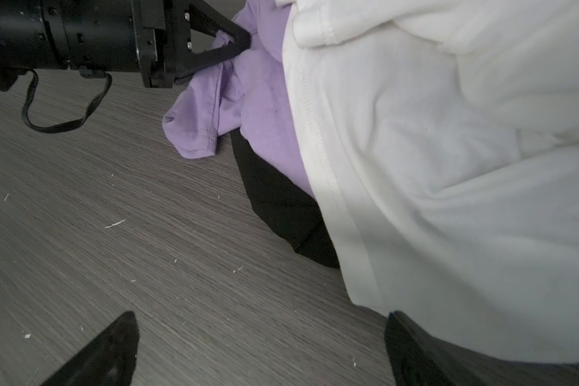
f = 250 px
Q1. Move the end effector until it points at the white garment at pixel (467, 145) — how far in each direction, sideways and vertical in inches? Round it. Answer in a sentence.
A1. 4 inches right and 2 inches up should do it.

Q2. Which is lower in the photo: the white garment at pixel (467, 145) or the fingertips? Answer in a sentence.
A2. In the photo, the fingertips appear lower than the white garment at pixel (467, 145).

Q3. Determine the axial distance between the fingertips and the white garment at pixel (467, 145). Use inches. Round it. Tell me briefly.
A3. 2 inches along the approach axis.

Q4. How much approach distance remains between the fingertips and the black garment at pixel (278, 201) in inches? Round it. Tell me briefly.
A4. Looks like 4 inches.

